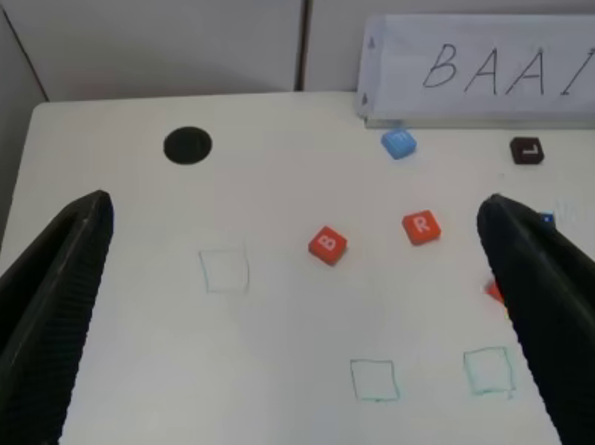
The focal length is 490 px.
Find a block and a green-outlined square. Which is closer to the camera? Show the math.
Block: at (328, 245), depth ≈ 50.9 cm
Green-outlined square: at (372, 371), depth ≈ 46.1 cm
Compare the depths: 46.1 < 50.9
Answer: green-outlined square
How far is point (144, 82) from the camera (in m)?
0.64
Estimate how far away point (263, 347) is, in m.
0.47
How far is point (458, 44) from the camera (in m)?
0.55
